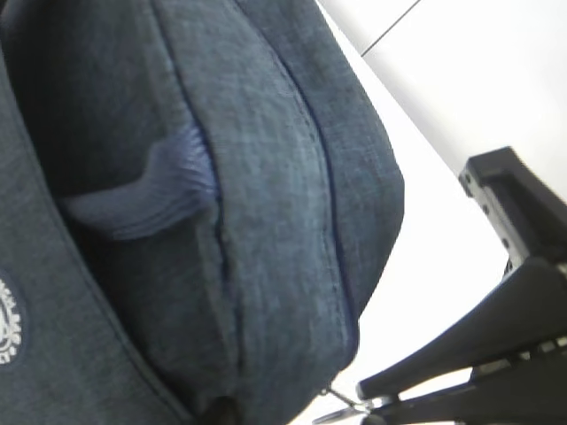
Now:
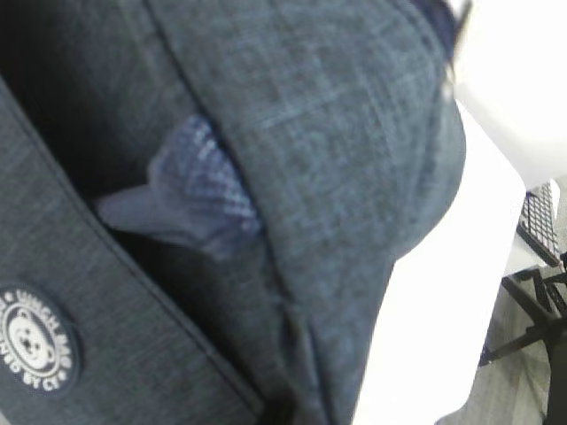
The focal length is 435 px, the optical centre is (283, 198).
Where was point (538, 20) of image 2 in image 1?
[517, 94]
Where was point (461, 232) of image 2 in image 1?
[441, 290]
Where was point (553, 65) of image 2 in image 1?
[532, 135]
